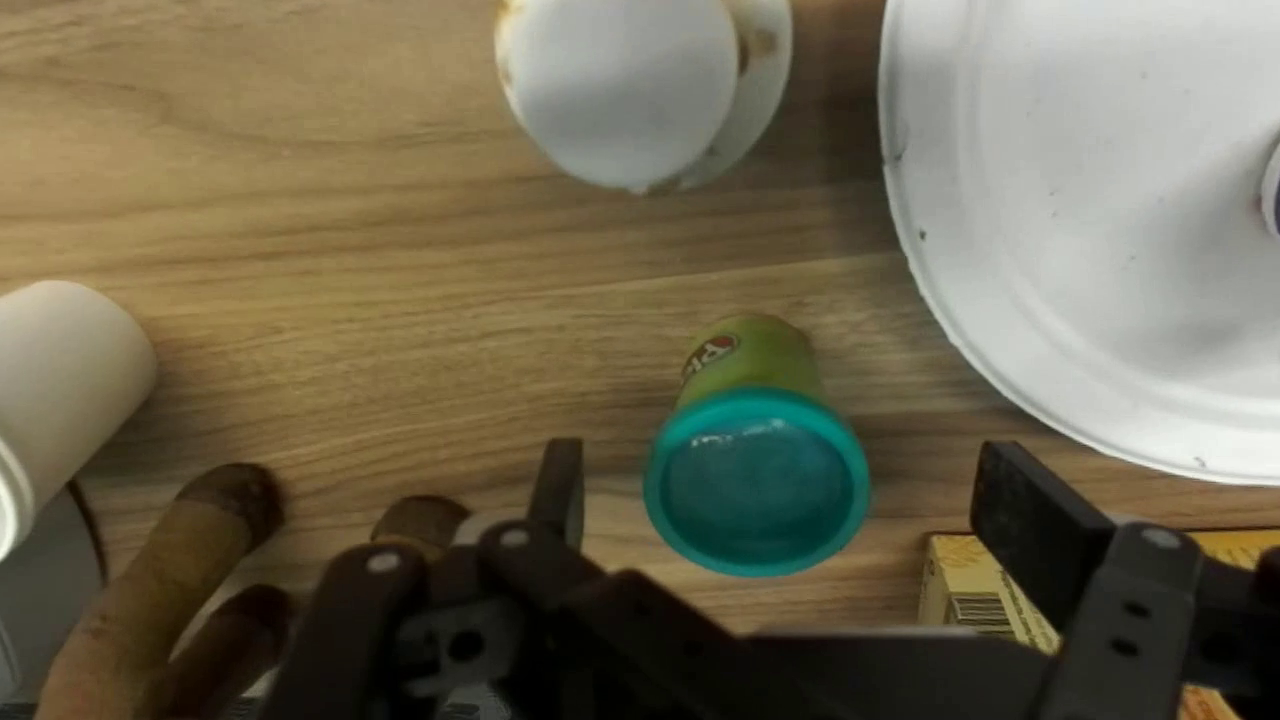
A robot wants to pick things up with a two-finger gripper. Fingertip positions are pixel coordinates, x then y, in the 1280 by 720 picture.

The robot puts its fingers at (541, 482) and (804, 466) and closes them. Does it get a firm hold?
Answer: No

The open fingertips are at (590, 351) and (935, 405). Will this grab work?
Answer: Yes

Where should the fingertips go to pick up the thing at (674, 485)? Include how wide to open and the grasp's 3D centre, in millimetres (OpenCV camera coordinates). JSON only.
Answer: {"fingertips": [[613, 424], [899, 416]], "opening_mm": 73, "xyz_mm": [28, 14, 189]}

